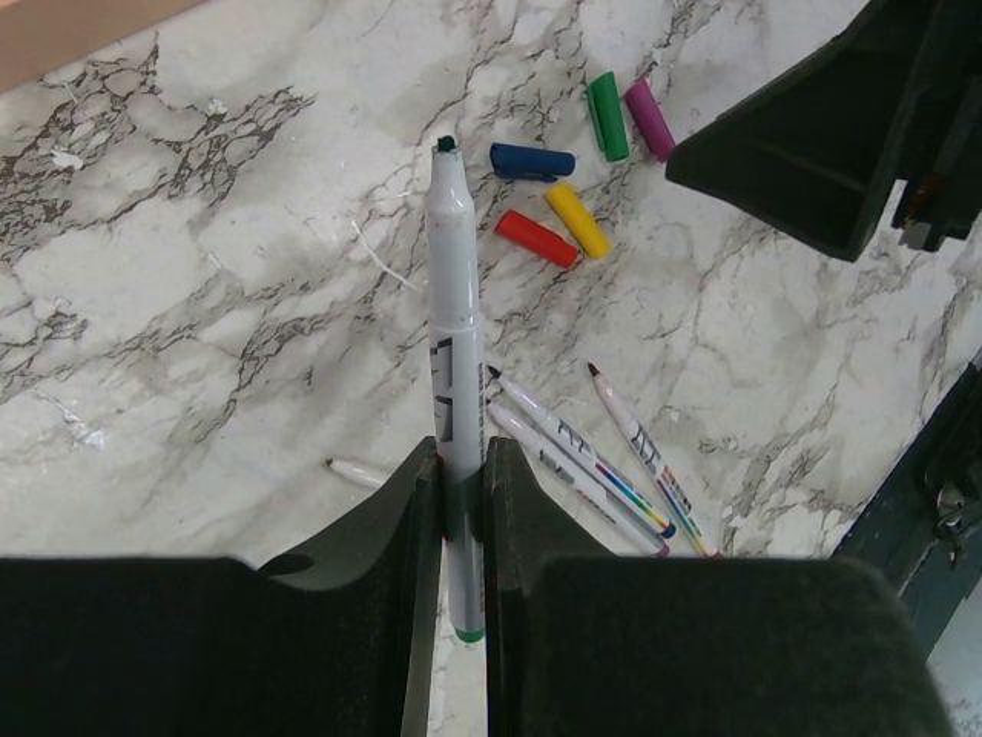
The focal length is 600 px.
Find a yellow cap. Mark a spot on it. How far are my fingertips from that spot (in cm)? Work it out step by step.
Where the fingertips would meet: at (467, 451), depth ≈ 14.9 cm
Yellow cap: at (560, 198), depth ≈ 28.5 cm
Ahead = object depth − fingertip depth = 28.5 − 14.9 = 13.6 cm
Right of the fingertips ≈ 3.7 cm
Down from the fingertips ≈ -10.2 cm
Distance = √(ahead² + right² + down²) = √(13.6² + 3.7² + (-10.2)²) = 17.4 cm
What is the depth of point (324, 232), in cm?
24.7
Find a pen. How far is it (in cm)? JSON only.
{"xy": [454, 329], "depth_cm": 10.4}
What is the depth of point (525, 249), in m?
0.286
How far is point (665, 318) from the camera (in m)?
0.321
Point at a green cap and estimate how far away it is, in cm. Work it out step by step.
Pixel: (602, 92)
Edge pixels: (599, 77), (615, 160)
Span in pixels = √((615 − 599)² + (160 − 77)²) = 85 px
Physical span ≈ 4.0 cm
Depth = focal length × physical span ÷ span in pixels = 600 × 4.0 ÷ 85 = 28.2 cm
